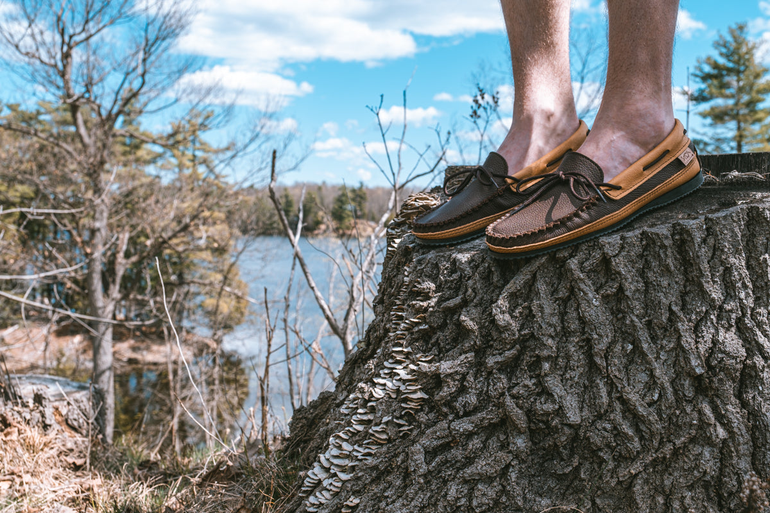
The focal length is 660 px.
Determine the length of the shoe lace bow at x=570, y=177. Report lengths in cm. Answer: That's around 12.6 cm.
Length of the moccasin shoe at x=594, y=199 (longest side)? Report lengths in cm. Answer: Best guess, 26.8 cm.
Estimate the moccasin shoe at x=594, y=199's real width, not how big it looks in the image. Report lengths in cm. Answer: I'd put it at 10.0 cm.
Let me know the depth of the rubber sole at x=618, y=224. Report lengths in cm. Answer: 76.2 cm.
